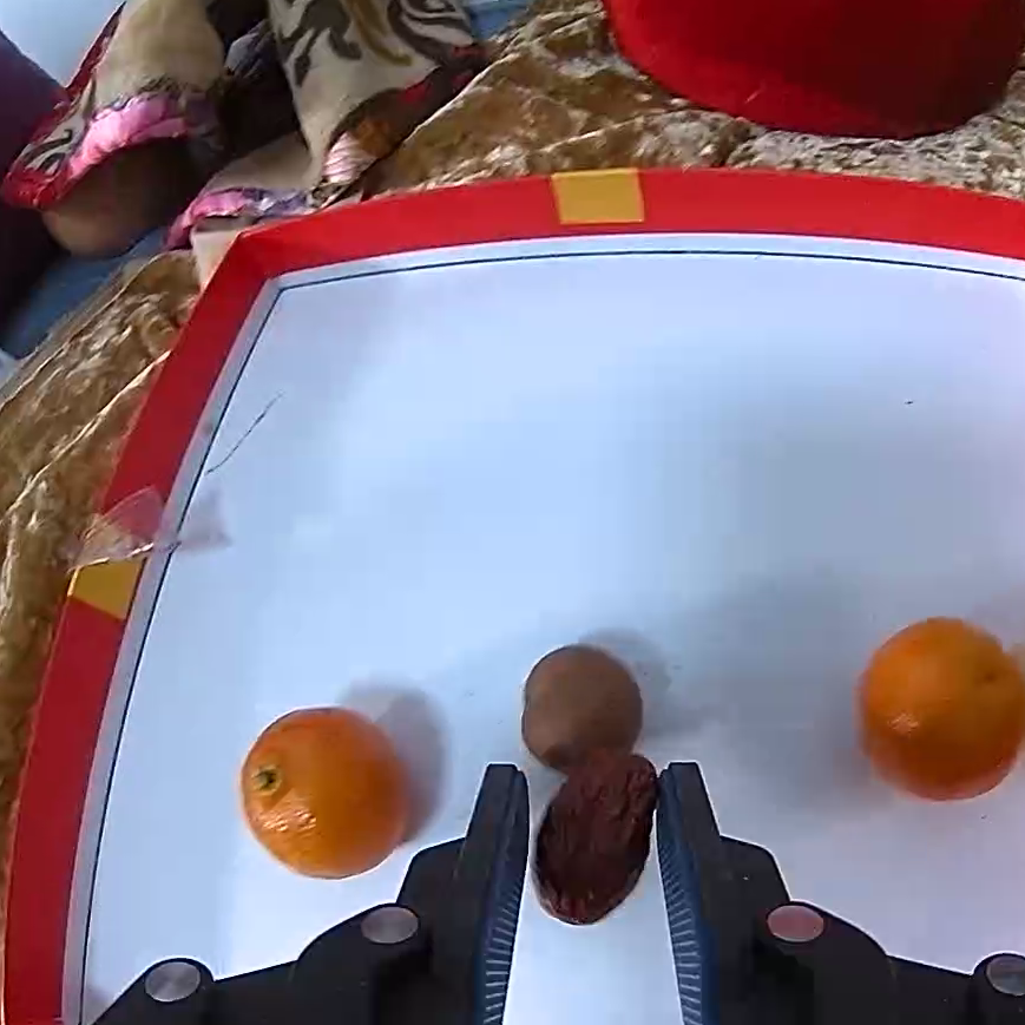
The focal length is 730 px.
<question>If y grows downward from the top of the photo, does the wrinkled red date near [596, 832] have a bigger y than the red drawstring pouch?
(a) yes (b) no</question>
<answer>(a) yes</answer>
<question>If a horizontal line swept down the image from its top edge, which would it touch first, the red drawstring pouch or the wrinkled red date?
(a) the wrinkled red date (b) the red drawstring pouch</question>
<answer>(b) the red drawstring pouch</answer>
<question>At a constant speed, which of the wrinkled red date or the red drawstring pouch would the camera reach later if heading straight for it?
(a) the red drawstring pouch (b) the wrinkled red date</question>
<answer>(a) the red drawstring pouch</answer>
